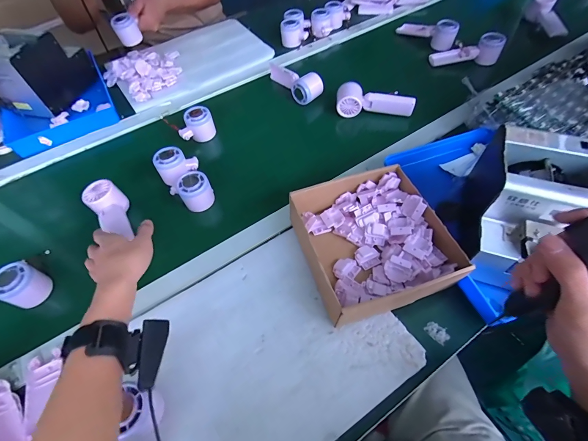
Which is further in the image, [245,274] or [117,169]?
[117,169]

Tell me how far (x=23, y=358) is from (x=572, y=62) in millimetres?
1251

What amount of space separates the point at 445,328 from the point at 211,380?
32.4 cm

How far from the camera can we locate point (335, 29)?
925 mm

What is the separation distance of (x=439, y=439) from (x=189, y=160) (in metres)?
0.65

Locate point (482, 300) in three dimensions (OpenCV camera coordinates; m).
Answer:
(0.255, 0.108, 0.413)

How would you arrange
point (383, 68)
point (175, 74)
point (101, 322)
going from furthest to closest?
point (383, 68), point (175, 74), point (101, 322)

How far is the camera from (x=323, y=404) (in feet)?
1.26

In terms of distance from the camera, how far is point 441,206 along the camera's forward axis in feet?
1.82

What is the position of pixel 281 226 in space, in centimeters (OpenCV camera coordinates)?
(-2.1, 1.0, 51.9)

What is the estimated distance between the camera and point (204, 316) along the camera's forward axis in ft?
1.43

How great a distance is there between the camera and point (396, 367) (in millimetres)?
397

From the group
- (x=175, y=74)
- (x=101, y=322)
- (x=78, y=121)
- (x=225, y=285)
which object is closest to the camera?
(x=101, y=322)

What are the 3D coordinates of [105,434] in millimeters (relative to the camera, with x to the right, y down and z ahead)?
(-165, 186, 266)

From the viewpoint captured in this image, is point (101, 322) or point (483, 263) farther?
point (483, 263)

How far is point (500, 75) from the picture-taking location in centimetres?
82.6

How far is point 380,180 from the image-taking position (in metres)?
0.51

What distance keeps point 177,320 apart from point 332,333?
0.22 meters

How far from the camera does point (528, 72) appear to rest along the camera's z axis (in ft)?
2.51

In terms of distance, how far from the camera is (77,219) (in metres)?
0.82

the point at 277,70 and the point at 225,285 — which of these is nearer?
the point at 225,285

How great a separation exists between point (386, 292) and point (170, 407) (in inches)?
12.51

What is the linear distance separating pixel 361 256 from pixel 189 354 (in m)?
0.28
